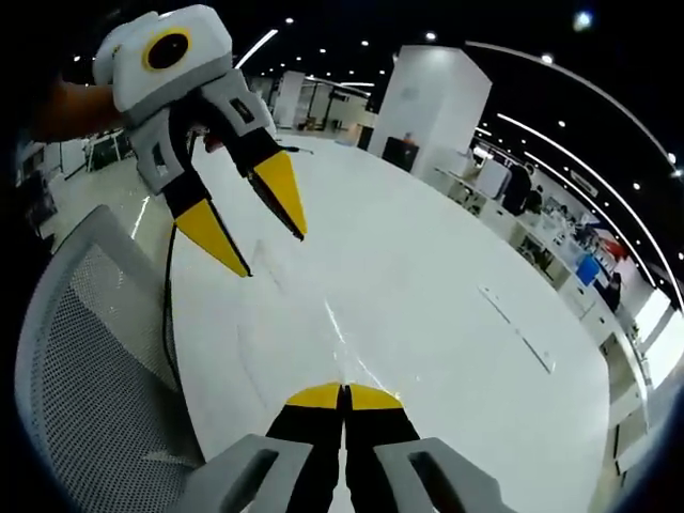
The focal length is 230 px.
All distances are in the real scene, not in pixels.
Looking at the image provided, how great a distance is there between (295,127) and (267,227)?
6.337 m

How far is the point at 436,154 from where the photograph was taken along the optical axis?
251.0 centimetres

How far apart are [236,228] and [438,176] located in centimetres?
304.2

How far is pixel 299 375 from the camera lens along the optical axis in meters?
0.229

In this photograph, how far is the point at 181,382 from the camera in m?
0.176

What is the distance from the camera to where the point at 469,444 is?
0.192m

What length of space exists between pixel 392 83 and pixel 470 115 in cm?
125.0

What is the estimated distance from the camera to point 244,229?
402 millimetres

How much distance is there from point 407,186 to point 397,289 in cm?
78.3

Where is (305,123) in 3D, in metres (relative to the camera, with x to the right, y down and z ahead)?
(-1.014, -4.144, 5.208)

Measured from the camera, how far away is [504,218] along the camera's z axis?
1998mm

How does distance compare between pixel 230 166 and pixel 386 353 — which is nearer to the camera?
pixel 386 353

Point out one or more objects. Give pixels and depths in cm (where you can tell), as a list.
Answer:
- clear plastic zip bag (310,331)
- table (428,321): 34.4 cm

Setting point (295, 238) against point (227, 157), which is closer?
point (295, 238)

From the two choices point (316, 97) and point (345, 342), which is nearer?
point (345, 342)

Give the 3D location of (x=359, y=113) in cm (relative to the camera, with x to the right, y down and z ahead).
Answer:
(46.5, -418.9, 486.0)

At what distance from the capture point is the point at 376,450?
0.180 ft

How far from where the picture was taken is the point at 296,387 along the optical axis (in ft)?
0.714
